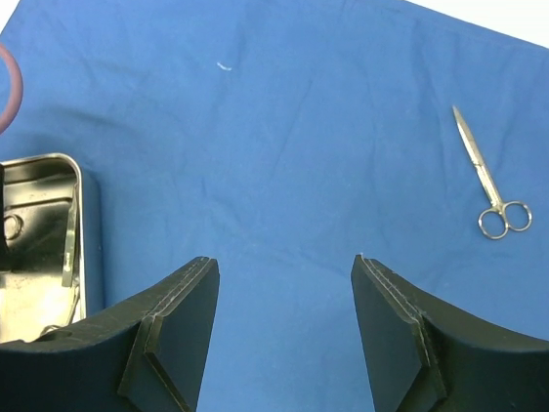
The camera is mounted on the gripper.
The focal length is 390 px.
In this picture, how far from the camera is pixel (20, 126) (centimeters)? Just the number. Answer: 43.9
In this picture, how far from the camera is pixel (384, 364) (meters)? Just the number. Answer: 0.102
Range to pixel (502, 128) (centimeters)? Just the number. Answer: 37.1
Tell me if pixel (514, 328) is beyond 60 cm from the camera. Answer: No.
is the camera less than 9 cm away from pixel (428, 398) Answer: Yes.
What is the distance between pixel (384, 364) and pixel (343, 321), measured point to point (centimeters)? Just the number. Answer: 26.3
